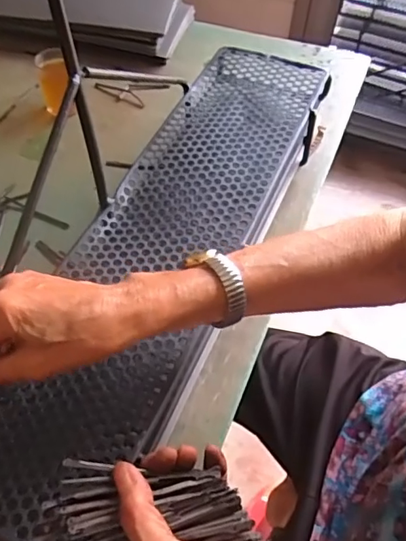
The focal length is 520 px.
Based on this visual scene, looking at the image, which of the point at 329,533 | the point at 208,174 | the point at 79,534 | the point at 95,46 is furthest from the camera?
the point at 95,46

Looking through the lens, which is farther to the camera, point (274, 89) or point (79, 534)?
point (274, 89)

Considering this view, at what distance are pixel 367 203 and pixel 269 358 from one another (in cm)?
108.7

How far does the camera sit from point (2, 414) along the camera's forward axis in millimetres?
394

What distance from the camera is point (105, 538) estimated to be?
289 millimetres

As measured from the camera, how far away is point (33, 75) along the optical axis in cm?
77.8

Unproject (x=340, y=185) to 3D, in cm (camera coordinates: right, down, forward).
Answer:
(40.4, -25.1, 156.7)

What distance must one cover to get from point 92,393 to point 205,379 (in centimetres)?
12.9

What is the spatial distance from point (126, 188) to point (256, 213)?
5.24 inches

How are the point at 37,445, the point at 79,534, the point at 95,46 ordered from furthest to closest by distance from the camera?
the point at 95,46 > the point at 37,445 > the point at 79,534

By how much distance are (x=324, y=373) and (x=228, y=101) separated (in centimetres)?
33.0

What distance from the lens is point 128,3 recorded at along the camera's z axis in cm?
93.6

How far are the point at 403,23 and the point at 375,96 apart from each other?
21.7cm

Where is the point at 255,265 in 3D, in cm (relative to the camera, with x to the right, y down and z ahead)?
(3.7, -0.3, 37.5)

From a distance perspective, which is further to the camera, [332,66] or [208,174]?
[332,66]

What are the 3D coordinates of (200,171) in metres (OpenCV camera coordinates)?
(-0.003, -0.103, 0.540)

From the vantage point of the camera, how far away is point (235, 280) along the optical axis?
0.362 meters

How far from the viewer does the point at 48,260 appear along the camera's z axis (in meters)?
0.585

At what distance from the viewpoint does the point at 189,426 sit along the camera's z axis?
464 millimetres

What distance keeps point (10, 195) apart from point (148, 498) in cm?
45.9

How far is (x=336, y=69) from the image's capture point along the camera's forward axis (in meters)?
0.824

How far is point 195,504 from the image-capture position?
1.010ft
